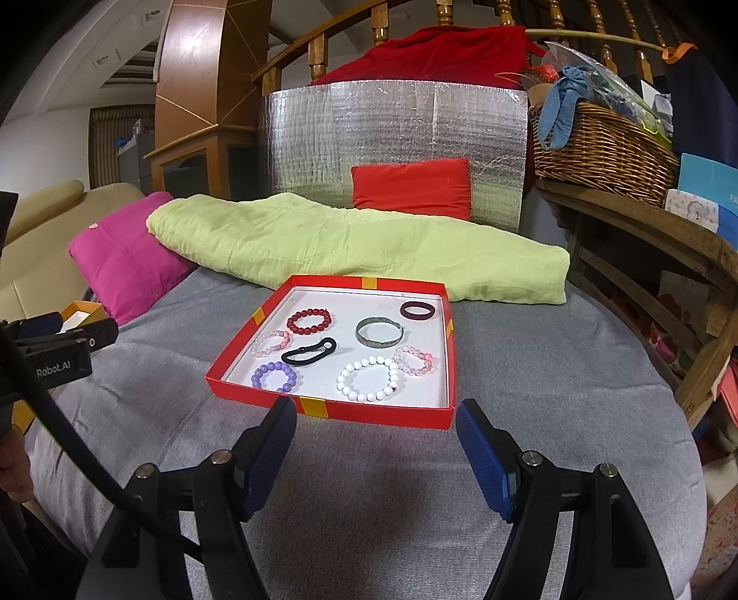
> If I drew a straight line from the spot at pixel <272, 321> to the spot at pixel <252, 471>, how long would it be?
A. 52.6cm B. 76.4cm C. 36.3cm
C.
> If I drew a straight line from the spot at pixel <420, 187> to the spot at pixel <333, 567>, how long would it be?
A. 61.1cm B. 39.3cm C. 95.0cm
C.
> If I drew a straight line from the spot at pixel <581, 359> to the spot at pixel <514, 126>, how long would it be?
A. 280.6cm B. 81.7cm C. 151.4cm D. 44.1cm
B.
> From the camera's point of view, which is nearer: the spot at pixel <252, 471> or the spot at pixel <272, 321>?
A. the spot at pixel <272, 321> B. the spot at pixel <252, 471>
B.
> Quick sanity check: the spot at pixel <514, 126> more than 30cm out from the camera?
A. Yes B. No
A.
